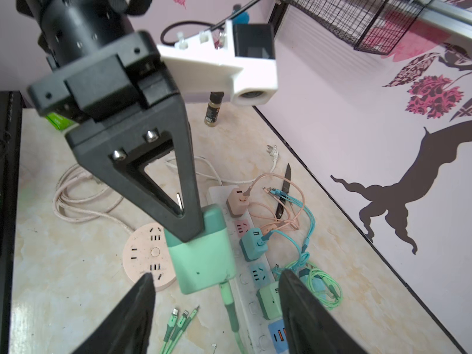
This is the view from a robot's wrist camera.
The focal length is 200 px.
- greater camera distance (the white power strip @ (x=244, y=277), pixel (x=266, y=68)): white power strip @ (x=244, y=277)
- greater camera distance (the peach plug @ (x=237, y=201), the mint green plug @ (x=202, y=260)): peach plug
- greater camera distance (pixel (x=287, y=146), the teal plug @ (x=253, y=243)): pixel (x=287, y=146)
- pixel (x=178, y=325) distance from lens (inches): 12
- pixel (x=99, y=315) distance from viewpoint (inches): 11
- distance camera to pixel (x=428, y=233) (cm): 52
